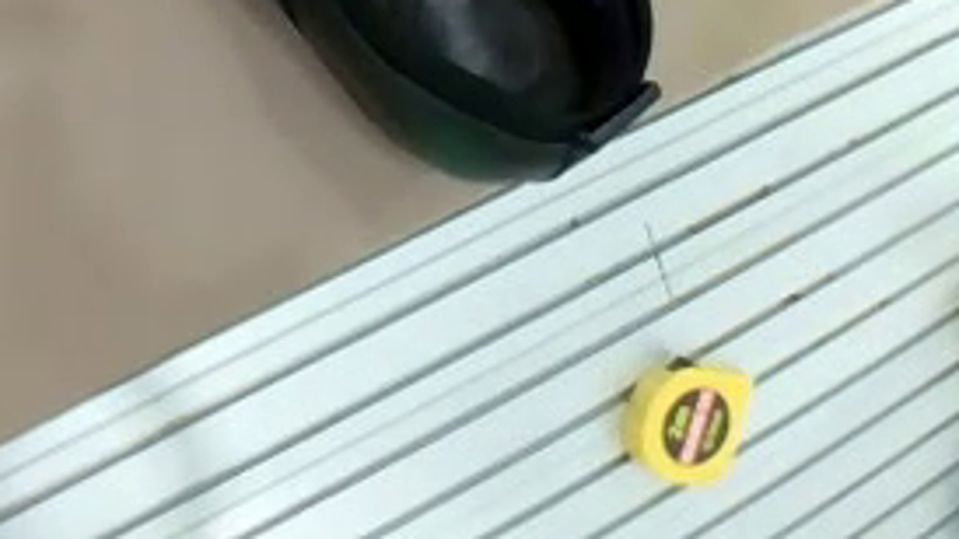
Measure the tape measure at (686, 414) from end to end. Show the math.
Actual span: about 6.1 cm
Edges: (680, 488), (691, 366)
Apparent span = sqrt((691 - 680)^2 + (488 - 366)^2) = 122 px
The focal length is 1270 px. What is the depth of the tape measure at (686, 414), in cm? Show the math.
Distance = focal length * actual span / apparent span = 1270 * 6.1 / 122 = 63.5 cm
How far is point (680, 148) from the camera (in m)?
0.600
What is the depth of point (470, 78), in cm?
32.1
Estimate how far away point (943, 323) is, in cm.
68.5
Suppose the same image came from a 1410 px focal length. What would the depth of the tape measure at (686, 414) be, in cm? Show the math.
Distance = focal length * actual span / apparent span = 1410 * 6.1 / 122 = 70.5 cm
